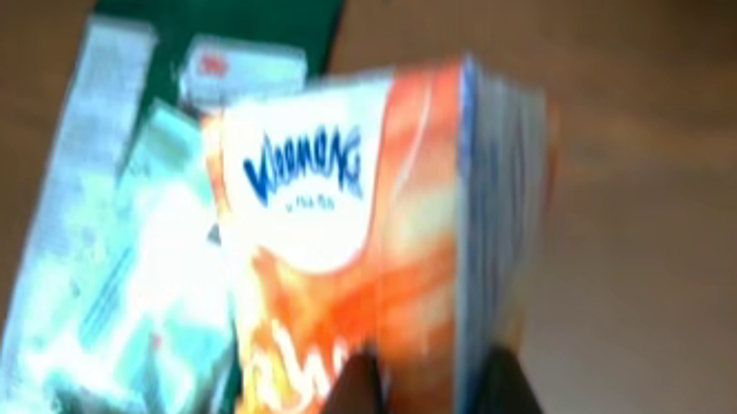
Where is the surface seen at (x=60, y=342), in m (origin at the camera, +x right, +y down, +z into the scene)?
(-0.126, 0.055, 0.312)

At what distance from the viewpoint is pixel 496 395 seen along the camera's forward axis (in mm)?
77

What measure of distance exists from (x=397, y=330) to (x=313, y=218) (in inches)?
0.72

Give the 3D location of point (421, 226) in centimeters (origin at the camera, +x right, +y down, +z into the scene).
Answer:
(0.6, 0.2, 8.4)

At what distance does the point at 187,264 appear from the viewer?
0.308m

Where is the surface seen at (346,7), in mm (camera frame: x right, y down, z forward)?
(-10, -91, 325)

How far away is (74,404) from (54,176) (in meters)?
0.112

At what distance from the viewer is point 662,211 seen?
0.265 m

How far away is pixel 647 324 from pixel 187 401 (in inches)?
7.39

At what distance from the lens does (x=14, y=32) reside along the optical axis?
404 mm

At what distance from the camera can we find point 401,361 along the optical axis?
8.7 centimetres

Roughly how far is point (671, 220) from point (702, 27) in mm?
76

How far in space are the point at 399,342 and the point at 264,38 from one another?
26.5cm

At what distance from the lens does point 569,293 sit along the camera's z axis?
0.276 meters

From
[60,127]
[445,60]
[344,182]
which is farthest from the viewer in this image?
[60,127]

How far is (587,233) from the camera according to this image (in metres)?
0.275

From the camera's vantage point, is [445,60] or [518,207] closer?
[518,207]

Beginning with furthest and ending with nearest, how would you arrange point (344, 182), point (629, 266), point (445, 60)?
point (445, 60)
point (629, 266)
point (344, 182)

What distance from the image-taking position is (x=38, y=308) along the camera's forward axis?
36.0 centimetres

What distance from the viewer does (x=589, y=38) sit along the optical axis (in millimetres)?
281

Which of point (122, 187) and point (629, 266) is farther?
point (122, 187)

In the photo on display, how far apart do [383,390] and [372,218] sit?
2.0 cm

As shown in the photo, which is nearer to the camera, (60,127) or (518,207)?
(518,207)
